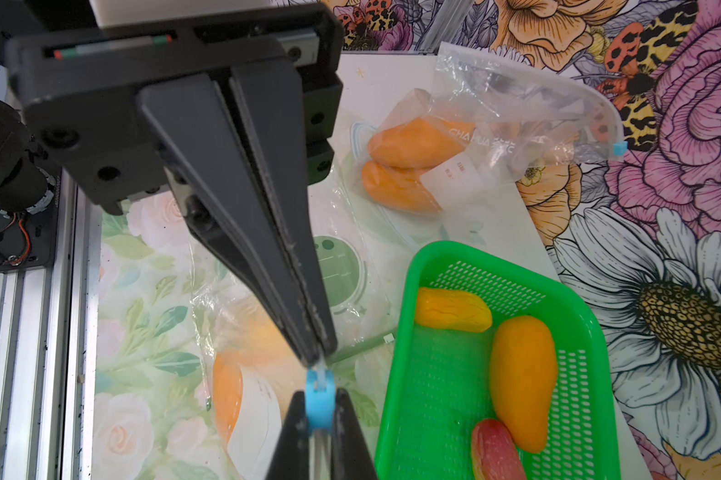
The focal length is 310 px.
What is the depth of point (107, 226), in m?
0.417
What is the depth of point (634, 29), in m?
0.395
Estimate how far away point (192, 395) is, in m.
0.364
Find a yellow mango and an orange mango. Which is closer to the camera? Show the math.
Yellow mango: pixel (523, 366), depth: about 38.9 cm
Orange mango: pixel (395, 187), depth: about 47.1 cm
Compare the depths: 38.9 < 47.1
Answer: yellow mango
